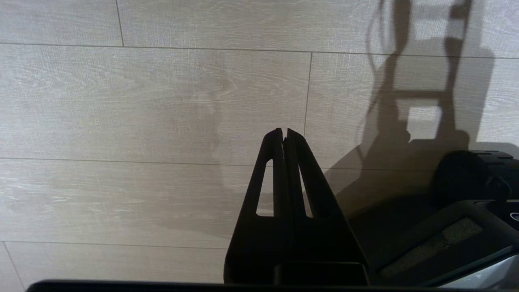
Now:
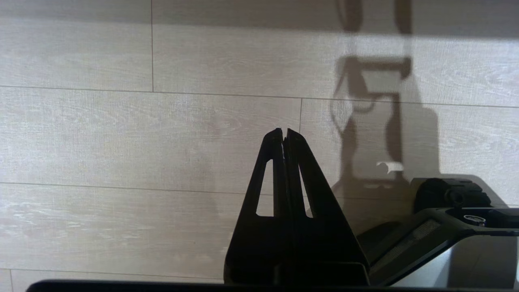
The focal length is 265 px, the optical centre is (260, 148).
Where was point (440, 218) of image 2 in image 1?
[481, 220]
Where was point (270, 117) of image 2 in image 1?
[272, 77]
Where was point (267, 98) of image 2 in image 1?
[268, 53]
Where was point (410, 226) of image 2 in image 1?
[439, 222]
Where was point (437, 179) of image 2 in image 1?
[469, 153]
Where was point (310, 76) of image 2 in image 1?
[324, 22]
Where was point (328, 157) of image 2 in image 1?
[340, 125]
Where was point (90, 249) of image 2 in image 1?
[81, 222]
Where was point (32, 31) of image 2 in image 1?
out of view
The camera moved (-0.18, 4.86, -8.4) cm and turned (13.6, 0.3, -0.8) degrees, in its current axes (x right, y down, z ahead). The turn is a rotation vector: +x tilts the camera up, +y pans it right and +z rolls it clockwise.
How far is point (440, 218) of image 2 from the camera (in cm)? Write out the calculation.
Match in image 1: (481, 220)
Lens distortion: small
Corrected for the turn = (481, 220) rotated by (-13.6, -0.3, 0.8) degrees = (500, 297)
Disparity in y = 297 - 218 = 79 px
Pixels from centre = 297 - 148 = 149 px
Depth = (focal length × move down - pixels from centre × move ahead) / disparity = (265 × 4.86 - 149 × (-8.4)) / 79 = (1287.9 - (-1251.6)) / 79 = 2539.5 / 79 = 32.1 cm
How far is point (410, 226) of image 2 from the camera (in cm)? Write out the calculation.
Match in image 1: (439, 222)
Lens distortion: small
Corrected for the turn = (439, 222) rotated by (-13.6, -0.3, 0.8) degrees = (454, 299)
Disparity in y = 299 - 226 = 73 px
Pixels from centre = 299 - 148 = 151 px
Depth = (focal length × move down - pixels from centre × move ahead) / disparity = (265 × 4.86 - 151 × (-8.4)) / 73 = (1287.9 - (-1268.4)) / 73 = 2556.3 / 73 = 35.0 cm
